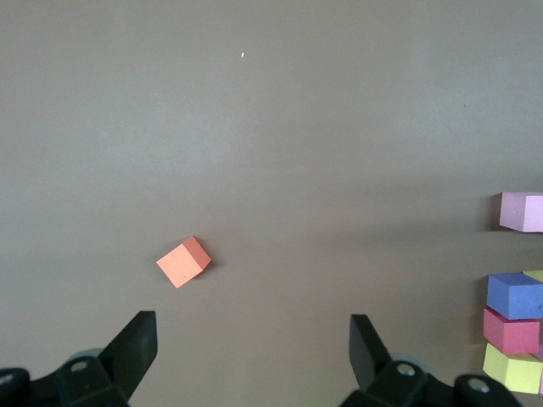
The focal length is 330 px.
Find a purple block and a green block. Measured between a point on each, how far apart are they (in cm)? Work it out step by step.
Purple block: pixel (521, 215), depth: about 53.4 cm
Green block: pixel (517, 372), depth: about 57.9 cm
Difference in the image plane: about 28.1 cm
Depth difference = 57.9 - 53.4 = 4.5 cm
Straight-line distance = sqrt(difference in the image plane^2 + depth difference^2) = sqrt(28.1^2 + 4.5^2) = 28.5 cm
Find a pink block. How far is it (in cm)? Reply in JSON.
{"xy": [512, 337], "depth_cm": 56.9}
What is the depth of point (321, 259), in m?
0.626
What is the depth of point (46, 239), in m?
0.643
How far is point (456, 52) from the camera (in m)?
0.563
